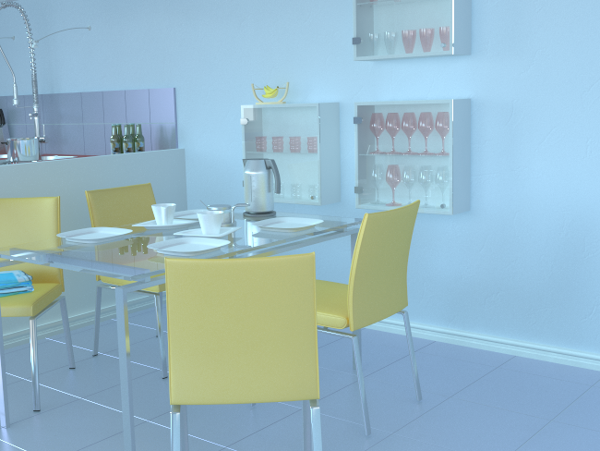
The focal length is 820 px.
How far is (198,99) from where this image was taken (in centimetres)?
421

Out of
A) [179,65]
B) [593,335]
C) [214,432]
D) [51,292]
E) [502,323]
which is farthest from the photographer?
[179,65]

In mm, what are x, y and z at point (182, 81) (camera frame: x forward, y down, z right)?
(4265, -754, -619)

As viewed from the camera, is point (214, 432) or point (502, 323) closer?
point (214, 432)

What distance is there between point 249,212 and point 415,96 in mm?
870

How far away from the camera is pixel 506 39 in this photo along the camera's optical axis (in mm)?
3195

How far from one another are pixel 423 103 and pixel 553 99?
481mm

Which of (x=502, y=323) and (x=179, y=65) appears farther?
(x=179, y=65)

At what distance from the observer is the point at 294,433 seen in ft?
8.51

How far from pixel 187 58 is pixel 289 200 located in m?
1.04

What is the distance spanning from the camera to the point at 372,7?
3.34 meters

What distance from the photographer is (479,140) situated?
10.9 ft

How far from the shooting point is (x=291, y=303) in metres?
1.90

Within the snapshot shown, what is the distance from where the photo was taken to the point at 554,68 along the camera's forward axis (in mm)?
3102

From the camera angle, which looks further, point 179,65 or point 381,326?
point 179,65

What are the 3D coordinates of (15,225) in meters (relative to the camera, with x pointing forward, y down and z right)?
(3.12, 0.00, -1.11)

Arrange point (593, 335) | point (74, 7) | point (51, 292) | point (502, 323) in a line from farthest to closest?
point (74, 7) → point (502, 323) → point (593, 335) → point (51, 292)

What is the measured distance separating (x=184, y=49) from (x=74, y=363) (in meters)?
1.80

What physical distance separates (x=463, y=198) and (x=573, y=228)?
1.41 ft

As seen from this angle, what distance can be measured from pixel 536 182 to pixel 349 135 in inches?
34.3

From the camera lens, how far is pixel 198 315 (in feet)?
6.20

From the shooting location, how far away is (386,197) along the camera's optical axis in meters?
3.43

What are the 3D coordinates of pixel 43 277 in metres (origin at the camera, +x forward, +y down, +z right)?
(3.12, 0.20, -0.99)
